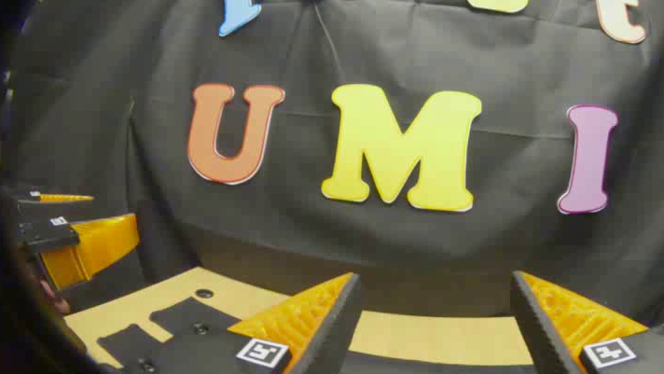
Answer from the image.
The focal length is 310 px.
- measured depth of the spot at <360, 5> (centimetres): 67.3
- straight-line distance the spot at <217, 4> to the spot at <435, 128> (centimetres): 84.6
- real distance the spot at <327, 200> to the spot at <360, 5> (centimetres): 58.6
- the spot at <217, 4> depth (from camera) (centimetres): 77.5
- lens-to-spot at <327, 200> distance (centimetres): 70.6
